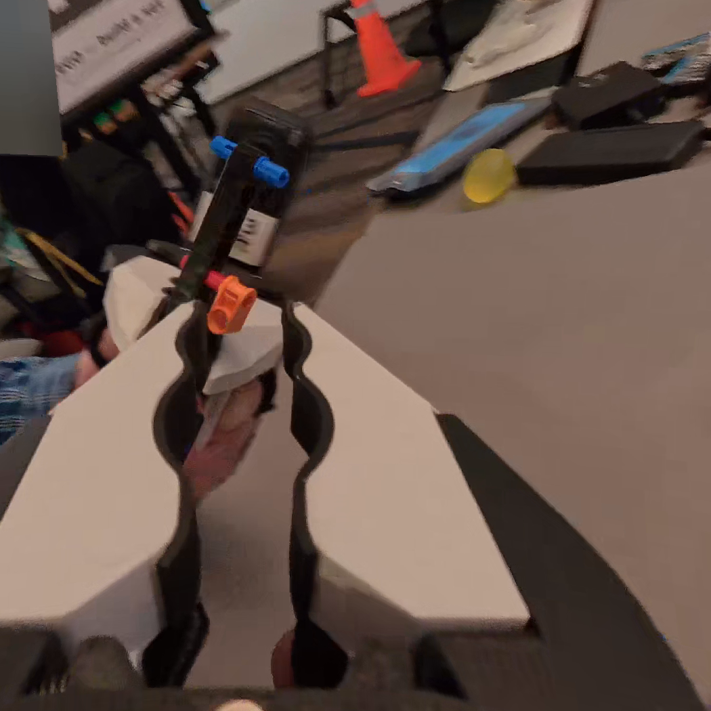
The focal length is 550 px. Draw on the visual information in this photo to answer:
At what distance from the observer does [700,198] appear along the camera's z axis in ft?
1.40

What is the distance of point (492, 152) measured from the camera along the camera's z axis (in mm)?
549

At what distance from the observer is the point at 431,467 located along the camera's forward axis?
0.288 feet

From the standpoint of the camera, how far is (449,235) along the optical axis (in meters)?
0.52

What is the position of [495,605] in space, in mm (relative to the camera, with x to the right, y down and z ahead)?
(15, 30, 69)

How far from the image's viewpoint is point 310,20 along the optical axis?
15.708 ft

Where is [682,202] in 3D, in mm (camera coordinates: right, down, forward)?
(214, -106, 429)

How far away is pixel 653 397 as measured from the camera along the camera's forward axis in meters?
0.32

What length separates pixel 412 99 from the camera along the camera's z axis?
122.94 inches

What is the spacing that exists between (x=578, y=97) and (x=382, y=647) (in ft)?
2.08

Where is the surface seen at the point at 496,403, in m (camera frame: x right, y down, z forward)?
(0.078, 0.029, 0.349)

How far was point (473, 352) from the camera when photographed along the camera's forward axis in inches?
15.36

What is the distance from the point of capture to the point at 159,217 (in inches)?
63.73
